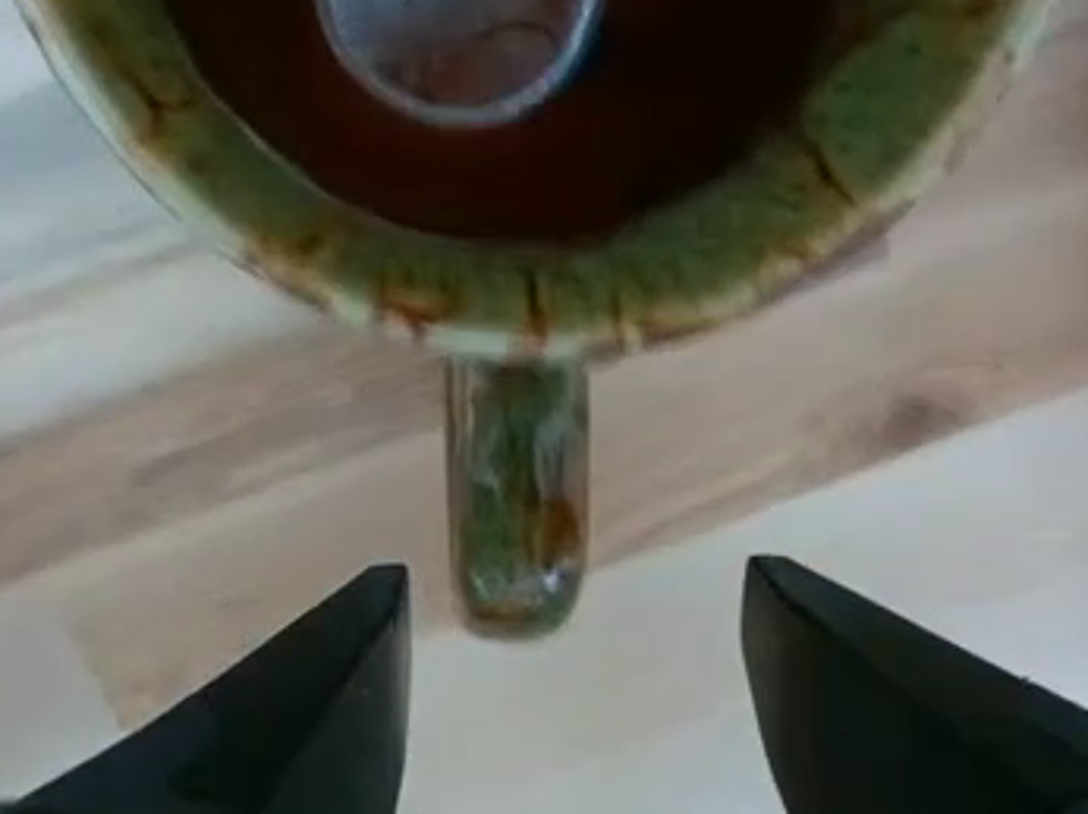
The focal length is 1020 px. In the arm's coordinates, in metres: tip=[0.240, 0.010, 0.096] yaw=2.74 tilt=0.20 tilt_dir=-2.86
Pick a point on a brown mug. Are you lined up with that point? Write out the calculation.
Brown mug: at (520, 498)
Where the gripper would land: (547, 566)
Error right in the image ~ -0.003 m
Error up in the image ~ 0.010 m
Image right, in the arm's axes = (cos(yaw), sin(yaw)) = (cos(2.74), sin(2.74)) = (-0.920, 0.391)
Image up, in the arm's axes = (-sin(yaw), cos(yaw)) = (-0.391, -0.920)
Move = error right * image right + error up * image up = -0.003 * (-0.920, 0.391) + 0.010 * (-0.391, -0.920) = (-0.001, -0.010) m
New position = tip + move = (0.240, 0.010) + (-0.001, -0.010) = (0.239, 0.000) m
Length of the move = sqrt((-0.001)**2 + (-0.010)**2) = 0.010 m
Lined up (within 0.02 m)? 0.010 < 0.02, so yes
